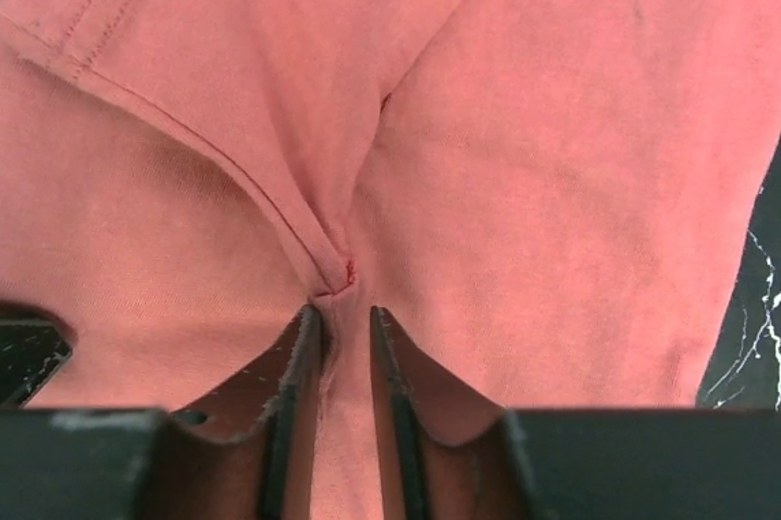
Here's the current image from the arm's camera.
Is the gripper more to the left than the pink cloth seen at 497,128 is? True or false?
True
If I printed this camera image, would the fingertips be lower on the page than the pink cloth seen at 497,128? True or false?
True.
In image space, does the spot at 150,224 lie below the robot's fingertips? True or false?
False.
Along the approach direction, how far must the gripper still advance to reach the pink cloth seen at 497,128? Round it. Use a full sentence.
The forward distance from the fingertips along the gripper's pointing direction to the pink cloth seen at 497,128 is 4cm.
